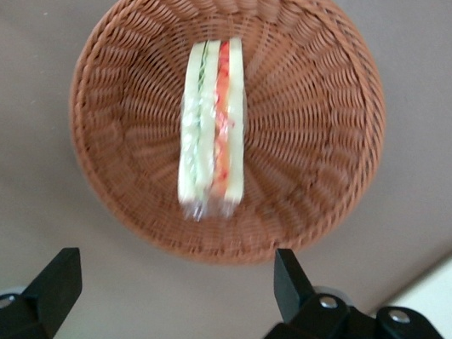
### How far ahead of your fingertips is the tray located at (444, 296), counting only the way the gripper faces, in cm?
20.8 centimeters

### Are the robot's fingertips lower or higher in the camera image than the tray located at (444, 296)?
higher

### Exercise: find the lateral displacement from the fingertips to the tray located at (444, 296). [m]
0.303 meters right

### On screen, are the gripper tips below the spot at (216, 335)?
no

